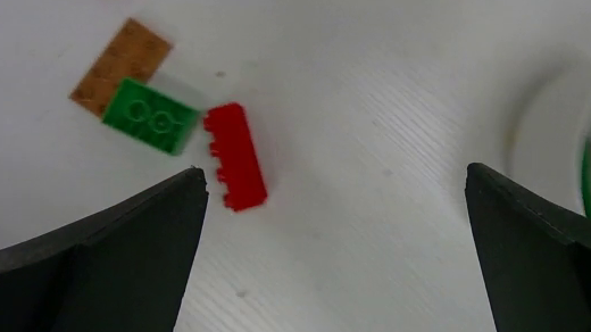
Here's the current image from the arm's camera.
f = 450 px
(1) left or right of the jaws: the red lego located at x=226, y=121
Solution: left
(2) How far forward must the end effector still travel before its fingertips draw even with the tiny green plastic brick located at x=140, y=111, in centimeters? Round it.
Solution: approximately 10 cm
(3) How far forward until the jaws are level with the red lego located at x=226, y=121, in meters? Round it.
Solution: approximately 0.09 m
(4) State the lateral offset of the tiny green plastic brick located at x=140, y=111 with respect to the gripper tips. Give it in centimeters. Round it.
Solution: left 12 cm
